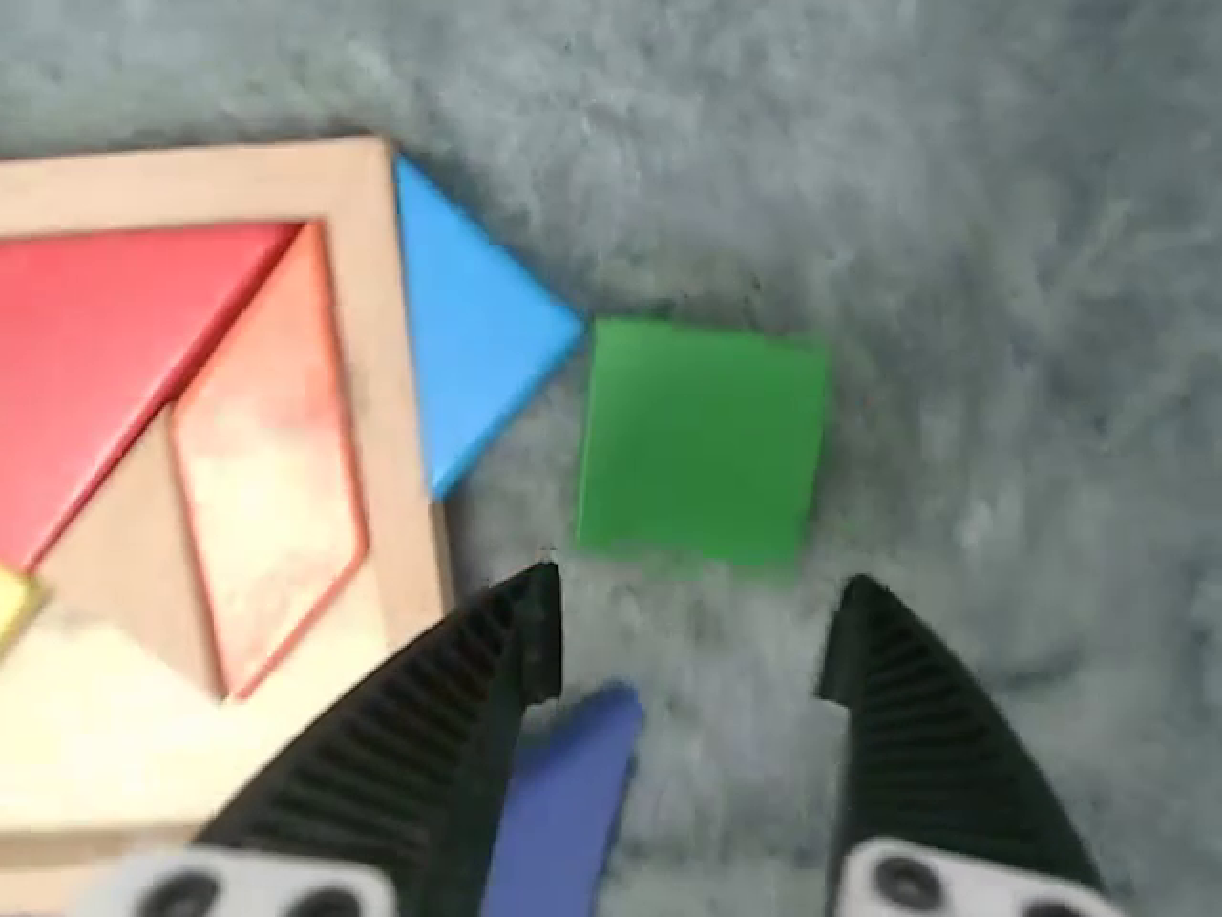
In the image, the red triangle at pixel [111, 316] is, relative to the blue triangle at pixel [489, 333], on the left.
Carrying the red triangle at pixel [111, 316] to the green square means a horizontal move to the right in the frame.
